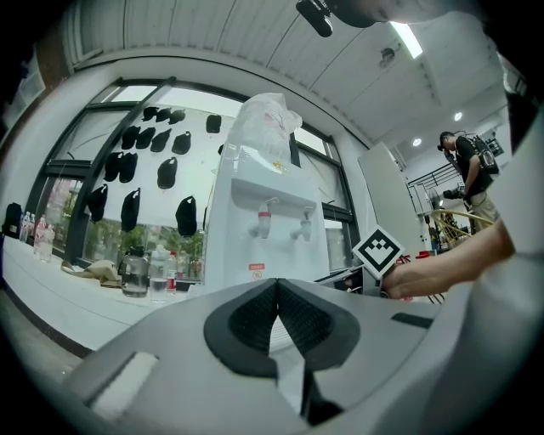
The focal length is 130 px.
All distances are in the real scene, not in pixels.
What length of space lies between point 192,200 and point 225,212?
737 mm

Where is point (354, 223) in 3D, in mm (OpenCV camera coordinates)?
(1018, 92, 1454)

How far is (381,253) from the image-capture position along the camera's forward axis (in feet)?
0.52

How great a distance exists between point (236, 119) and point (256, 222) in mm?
449

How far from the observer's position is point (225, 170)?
9.09 inches

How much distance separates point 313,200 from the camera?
341mm

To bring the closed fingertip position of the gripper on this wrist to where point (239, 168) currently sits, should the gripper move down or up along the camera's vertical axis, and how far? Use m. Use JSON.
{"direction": "up", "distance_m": 0.149}

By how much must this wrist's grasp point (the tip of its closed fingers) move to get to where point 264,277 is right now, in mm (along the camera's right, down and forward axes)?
(-26, 71, 132)

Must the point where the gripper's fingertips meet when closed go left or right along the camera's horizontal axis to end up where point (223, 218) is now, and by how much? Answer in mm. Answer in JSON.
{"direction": "left", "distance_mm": 92}

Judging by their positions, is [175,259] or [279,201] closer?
[279,201]

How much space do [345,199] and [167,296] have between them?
1929 millimetres

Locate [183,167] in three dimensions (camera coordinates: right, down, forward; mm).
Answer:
(-665, -354, 799)

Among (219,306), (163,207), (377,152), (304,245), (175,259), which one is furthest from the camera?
(377,152)

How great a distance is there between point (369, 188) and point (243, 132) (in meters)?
1.59

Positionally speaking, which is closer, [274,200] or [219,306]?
[219,306]

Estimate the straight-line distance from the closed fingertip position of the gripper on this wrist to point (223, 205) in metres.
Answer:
0.16

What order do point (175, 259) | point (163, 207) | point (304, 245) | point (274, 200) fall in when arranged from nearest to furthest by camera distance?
point (274, 200)
point (304, 245)
point (175, 259)
point (163, 207)

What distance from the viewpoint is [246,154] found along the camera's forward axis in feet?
0.87

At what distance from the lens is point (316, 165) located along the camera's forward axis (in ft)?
4.93

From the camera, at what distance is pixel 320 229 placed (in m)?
0.34

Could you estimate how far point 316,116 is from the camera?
1.66m

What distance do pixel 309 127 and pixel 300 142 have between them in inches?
27.81

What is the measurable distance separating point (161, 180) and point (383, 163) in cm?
215.1

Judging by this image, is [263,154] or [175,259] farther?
[175,259]

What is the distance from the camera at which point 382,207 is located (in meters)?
1.18

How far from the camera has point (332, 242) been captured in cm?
136.6

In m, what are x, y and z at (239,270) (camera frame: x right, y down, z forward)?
(-0.063, 0.101, 0.221)
